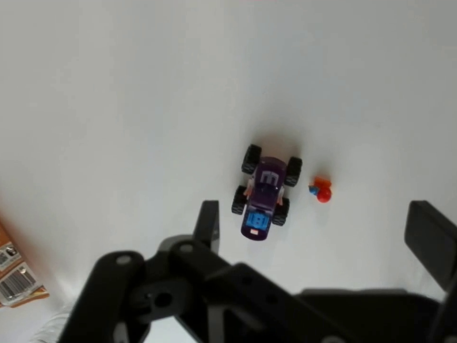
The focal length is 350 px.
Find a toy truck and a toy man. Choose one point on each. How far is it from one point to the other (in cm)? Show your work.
Toy truck: pixel (270, 183), depth ≈ 30.7 cm
Toy man: pixel (322, 190), depth ≈ 33.7 cm
Difference in the image plane ≈ 5.2 cm
Depth difference = 33.7 - 30.7 = 3.0 cm
Straight-line distance = sqrt(difference in the image plane^2 + depth difference^2) = sqrt(5.2^2 + 3.0^2) = 6.0 cm
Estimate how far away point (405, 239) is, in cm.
16.3
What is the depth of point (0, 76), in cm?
34.6
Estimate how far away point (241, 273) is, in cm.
9.5
